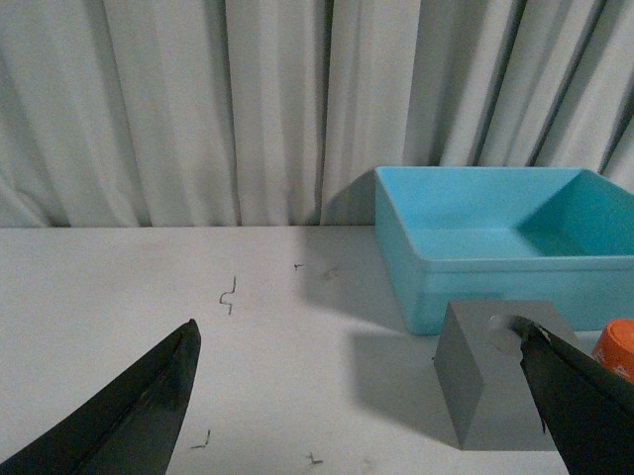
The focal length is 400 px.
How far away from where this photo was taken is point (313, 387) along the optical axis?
1.197 feet

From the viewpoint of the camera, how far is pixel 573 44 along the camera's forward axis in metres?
0.483

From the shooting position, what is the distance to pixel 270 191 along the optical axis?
57.7 centimetres

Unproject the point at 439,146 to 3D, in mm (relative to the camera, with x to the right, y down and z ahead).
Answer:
(176, -138, 565)

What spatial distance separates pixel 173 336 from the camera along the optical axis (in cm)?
9.0

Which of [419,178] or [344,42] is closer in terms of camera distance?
[344,42]

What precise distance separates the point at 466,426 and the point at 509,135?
1.355 feet

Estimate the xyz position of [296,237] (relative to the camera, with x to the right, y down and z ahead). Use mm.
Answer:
(-30, -8, 591)

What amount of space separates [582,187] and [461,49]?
0.886ft

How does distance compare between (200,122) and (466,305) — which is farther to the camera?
(200,122)

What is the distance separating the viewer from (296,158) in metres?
0.550

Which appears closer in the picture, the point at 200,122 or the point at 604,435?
the point at 604,435

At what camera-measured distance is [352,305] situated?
46.3 cm

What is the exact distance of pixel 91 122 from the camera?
0.512 m

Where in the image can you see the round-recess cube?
(494, 380)

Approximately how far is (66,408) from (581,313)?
506mm

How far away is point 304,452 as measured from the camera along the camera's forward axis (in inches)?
12.23

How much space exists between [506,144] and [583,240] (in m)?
0.176
